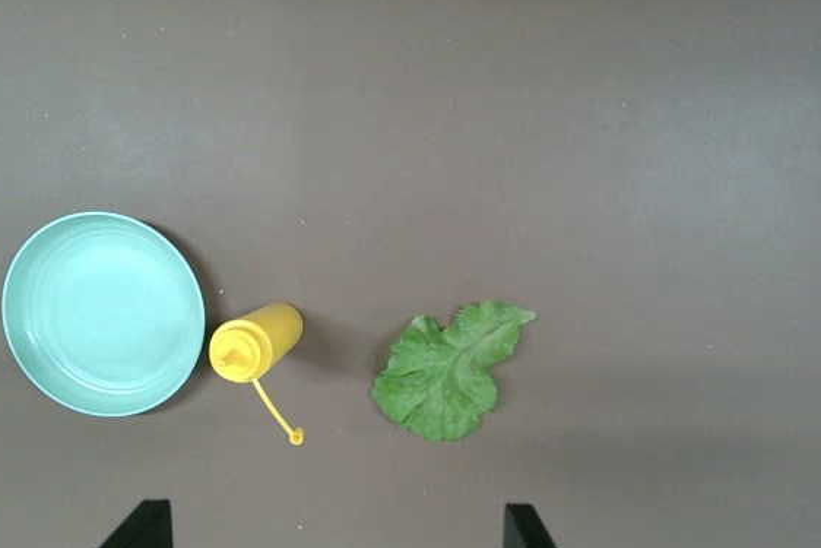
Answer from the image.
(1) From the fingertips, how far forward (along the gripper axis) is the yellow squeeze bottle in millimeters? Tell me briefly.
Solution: Around 245 millimetres to go.
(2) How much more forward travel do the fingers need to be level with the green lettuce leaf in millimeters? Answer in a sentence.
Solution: It's 380 millimetres.
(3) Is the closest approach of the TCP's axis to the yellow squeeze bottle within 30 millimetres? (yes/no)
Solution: No
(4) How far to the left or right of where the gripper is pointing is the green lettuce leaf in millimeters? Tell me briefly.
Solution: Approximately 69 millimetres to the right.
